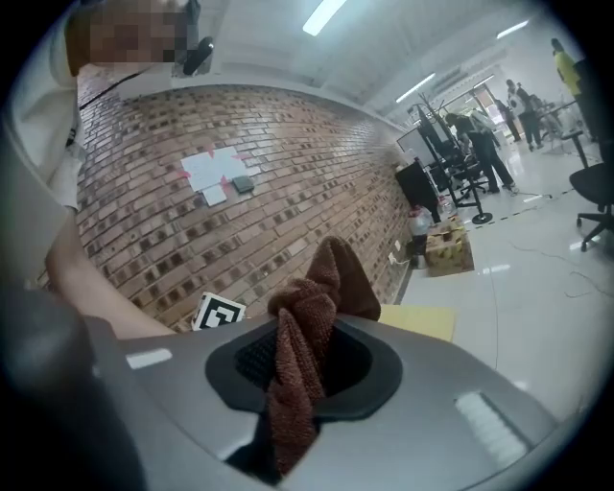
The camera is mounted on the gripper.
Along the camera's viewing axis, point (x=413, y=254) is 1411 mm out.
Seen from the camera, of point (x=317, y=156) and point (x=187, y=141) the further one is point (x=317, y=156).
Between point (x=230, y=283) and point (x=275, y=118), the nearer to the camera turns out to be point (x=230, y=283).
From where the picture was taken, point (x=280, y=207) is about 780 mm away.
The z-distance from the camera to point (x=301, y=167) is 942 mm.
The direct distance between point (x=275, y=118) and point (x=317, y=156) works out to 465 mm.
